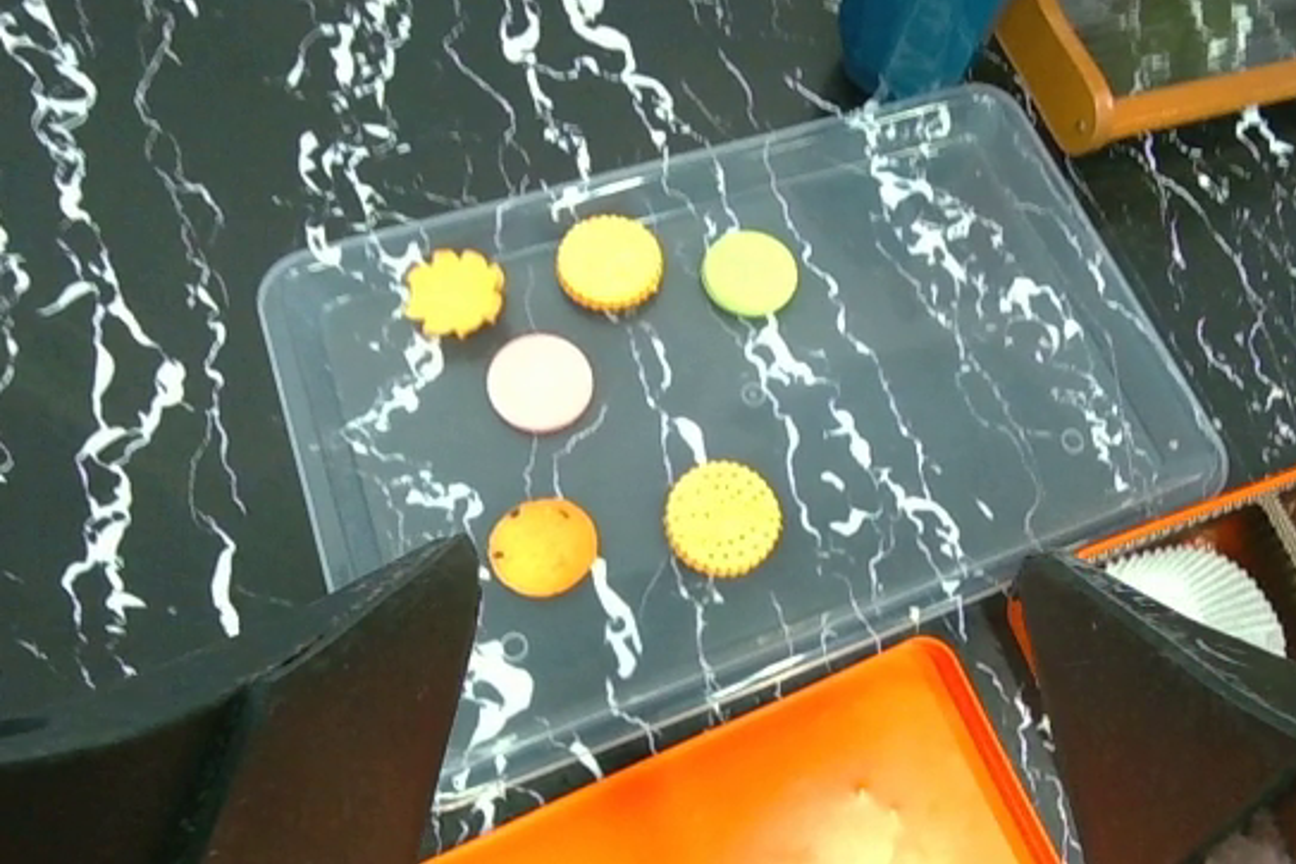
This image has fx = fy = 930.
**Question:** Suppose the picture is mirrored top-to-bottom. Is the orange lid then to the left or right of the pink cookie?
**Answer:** right

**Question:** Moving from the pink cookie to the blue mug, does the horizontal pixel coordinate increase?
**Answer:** yes

